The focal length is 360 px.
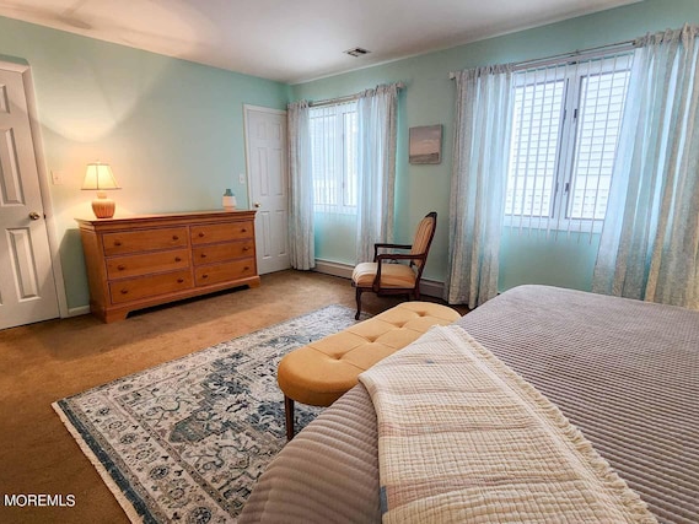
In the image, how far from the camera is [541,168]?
10.2 ft

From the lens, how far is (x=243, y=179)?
15.2 feet

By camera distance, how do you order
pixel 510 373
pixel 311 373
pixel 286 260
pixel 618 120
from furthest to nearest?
pixel 286 260 > pixel 618 120 > pixel 311 373 > pixel 510 373

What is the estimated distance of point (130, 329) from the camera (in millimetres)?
3096

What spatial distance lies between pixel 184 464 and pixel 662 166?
3521 mm

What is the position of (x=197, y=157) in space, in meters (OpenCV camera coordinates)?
(-1.76, -1.20, 4.16)

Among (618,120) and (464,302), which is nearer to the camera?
(618,120)

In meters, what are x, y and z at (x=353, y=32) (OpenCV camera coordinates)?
(0.03, -2.04, 3.22)

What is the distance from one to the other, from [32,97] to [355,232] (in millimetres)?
3325

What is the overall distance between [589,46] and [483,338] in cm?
280

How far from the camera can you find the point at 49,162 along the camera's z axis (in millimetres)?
3153

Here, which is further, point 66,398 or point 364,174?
point 364,174

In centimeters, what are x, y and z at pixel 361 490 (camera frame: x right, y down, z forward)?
(2, 45, 71)

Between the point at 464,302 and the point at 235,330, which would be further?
the point at 464,302

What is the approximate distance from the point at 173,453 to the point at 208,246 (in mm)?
2508

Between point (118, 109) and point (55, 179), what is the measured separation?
0.89 m

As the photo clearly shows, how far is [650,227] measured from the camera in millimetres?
2668

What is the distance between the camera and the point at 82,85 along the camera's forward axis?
3.27 meters

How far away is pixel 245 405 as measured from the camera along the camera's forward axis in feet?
6.69

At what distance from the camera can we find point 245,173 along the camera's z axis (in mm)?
4638

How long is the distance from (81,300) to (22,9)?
7.87 feet

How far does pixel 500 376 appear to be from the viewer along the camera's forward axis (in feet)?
3.40

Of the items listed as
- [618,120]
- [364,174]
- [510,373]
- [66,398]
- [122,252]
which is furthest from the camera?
[364,174]
